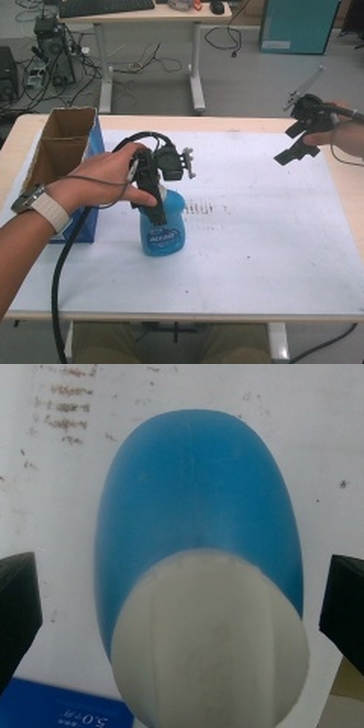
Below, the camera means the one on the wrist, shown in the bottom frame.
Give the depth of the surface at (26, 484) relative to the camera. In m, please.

Around 0.230m.

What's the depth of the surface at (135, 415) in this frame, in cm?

Its depth is about 22.4cm.

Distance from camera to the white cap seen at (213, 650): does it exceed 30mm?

Yes

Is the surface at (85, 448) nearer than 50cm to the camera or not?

Yes

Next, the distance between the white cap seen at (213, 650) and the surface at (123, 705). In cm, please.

Around 24.1cm, point to point.

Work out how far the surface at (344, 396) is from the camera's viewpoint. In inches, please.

That's 9.0in.

